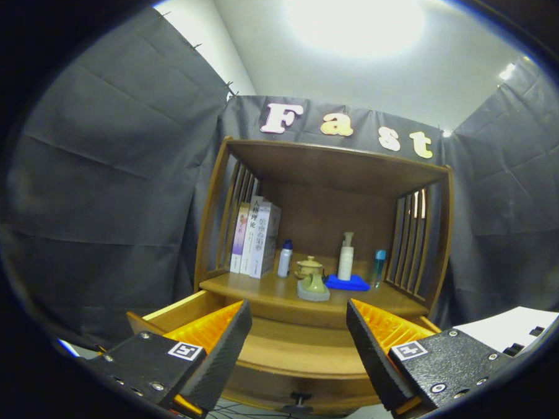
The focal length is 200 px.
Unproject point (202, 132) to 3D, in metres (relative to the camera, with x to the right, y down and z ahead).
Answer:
(-0.505, -0.572, 1.157)

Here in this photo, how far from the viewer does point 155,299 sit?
763 millimetres

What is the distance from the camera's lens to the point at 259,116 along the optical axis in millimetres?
1331

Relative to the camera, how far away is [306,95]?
2.42 metres

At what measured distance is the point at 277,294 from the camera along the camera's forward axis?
1.418 ft

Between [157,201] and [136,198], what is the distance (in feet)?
0.41

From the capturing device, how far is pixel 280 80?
2234mm

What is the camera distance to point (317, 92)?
7.558ft

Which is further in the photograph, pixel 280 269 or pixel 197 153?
pixel 197 153

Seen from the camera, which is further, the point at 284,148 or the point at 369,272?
the point at 369,272

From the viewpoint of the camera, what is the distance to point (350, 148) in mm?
1222

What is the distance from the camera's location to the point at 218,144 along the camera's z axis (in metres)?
1.20

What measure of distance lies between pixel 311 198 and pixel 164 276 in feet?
2.67

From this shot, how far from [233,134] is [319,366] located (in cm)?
138.9

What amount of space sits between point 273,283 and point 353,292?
0.22 meters

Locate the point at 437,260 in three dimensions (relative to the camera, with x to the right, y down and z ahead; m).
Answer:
(0.348, 0.129, 0.336)

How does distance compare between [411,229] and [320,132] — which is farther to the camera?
[320,132]
